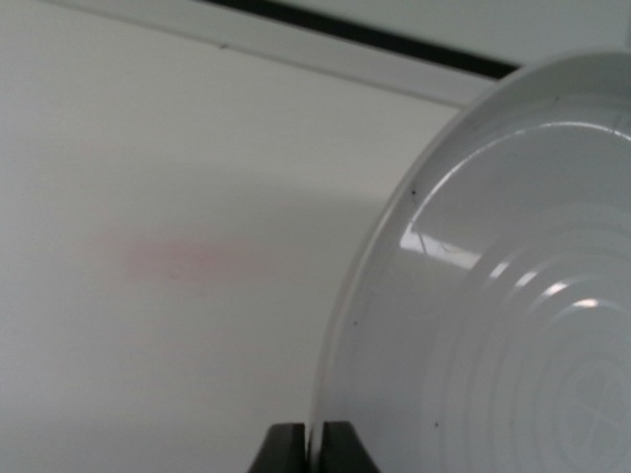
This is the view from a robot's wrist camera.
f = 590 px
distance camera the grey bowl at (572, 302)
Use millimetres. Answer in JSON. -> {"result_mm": 146}
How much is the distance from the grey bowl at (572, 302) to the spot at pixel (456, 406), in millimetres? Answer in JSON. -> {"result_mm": 40}
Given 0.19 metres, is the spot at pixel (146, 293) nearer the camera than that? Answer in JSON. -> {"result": false}
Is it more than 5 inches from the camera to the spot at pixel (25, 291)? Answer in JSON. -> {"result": true}
